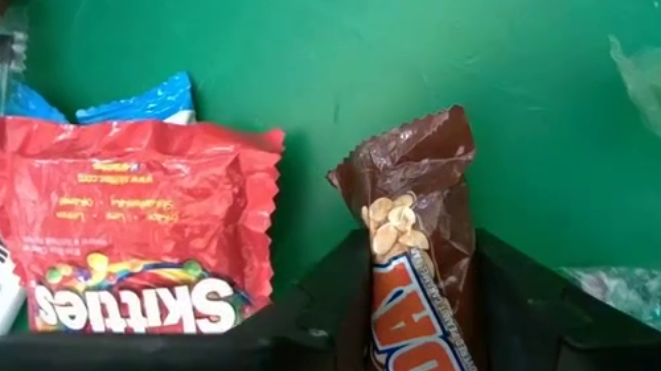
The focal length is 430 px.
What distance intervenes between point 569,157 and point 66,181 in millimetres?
126

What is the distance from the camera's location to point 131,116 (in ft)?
0.393

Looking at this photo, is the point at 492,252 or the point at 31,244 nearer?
the point at 492,252

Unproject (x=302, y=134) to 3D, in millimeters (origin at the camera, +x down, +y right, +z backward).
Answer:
(-14, -7, -116)

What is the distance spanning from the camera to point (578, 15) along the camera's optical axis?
0.320ft

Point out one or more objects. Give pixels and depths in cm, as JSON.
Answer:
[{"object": "brown peanut candy bar", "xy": [421, 280], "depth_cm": 8.6}]

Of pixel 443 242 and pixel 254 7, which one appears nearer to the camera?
pixel 443 242

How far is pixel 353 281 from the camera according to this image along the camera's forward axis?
0.077 meters

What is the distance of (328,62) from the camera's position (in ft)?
0.368

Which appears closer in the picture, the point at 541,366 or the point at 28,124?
the point at 541,366

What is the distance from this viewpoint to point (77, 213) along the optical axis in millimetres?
112

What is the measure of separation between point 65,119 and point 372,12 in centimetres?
8.8

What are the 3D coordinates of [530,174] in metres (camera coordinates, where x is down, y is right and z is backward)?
(-0.003, 0.050, -0.104)

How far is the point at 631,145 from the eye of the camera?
98mm

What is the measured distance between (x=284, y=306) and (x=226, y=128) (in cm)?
5.8

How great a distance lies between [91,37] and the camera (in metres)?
0.127

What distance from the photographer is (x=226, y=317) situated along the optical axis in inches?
4.24

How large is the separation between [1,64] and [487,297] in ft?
0.448
